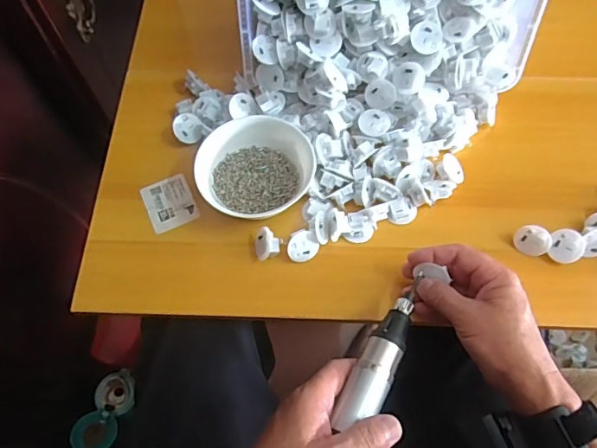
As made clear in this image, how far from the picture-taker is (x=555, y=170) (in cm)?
53.1

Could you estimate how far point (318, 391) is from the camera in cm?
36.7

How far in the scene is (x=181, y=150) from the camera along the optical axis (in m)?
0.543

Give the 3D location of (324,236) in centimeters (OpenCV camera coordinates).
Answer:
(2.5, 1.2, 48.0)

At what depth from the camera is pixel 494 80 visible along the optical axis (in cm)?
52.1

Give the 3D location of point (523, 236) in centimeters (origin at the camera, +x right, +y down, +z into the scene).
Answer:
(22.2, 1.2, 47.9)

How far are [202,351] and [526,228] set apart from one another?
1.118ft

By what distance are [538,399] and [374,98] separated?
1.069 feet

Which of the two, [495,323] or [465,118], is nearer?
[495,323]

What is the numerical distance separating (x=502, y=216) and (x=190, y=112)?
0.357 m

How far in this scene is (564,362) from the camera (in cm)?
88.8

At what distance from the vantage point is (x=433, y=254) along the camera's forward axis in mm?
439

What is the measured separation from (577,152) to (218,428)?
47.8 centimetres

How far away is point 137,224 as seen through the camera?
0.505 m

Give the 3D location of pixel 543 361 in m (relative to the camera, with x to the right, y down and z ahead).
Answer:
(0.188, 0.106, 0.371)

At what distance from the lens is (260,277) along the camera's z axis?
485 mm

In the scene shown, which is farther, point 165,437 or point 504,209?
point 504,209

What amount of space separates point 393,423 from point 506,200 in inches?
11.13

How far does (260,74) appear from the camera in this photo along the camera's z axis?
52.6 centimetres

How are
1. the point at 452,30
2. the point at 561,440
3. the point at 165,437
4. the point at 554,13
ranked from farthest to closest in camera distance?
the point at 554,13, the point at 452,30, the point at 165,437, the point at 561,440

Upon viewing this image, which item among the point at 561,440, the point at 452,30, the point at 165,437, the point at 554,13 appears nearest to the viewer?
the point at 561,440

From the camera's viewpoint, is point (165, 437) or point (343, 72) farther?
point (343, 72)

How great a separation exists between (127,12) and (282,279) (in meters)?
0.469
